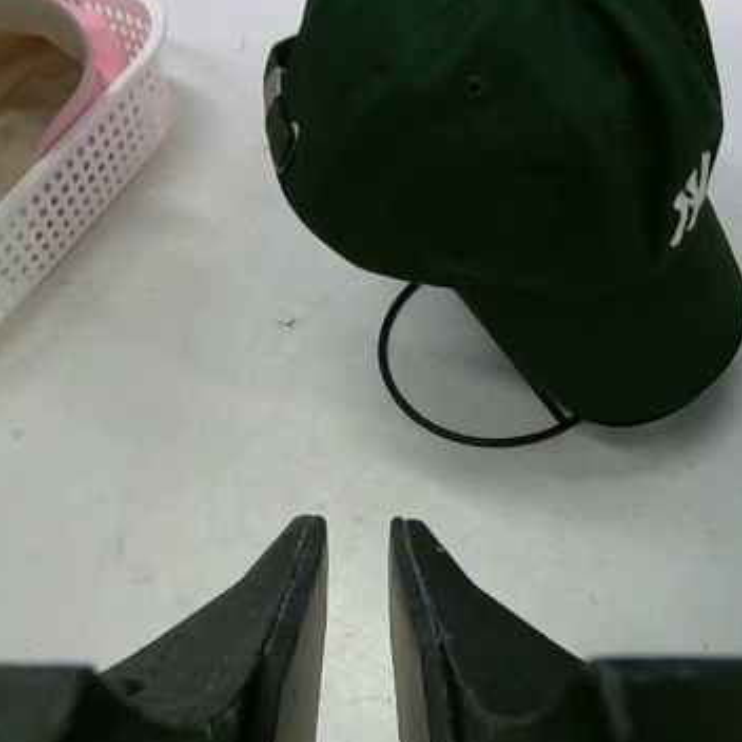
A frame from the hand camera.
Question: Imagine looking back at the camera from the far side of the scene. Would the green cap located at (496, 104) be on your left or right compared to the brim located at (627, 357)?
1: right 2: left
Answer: 1

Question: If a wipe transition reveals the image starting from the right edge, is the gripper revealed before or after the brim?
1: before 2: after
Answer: 2

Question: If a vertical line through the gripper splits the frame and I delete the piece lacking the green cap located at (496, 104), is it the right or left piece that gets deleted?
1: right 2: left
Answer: 2

